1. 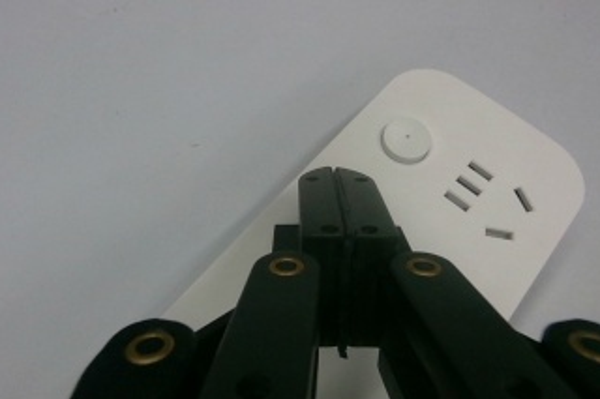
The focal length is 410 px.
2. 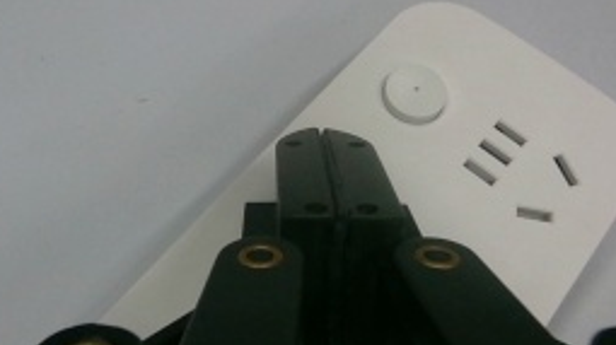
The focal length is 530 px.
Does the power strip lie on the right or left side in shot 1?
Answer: right
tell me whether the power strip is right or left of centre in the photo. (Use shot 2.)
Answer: right
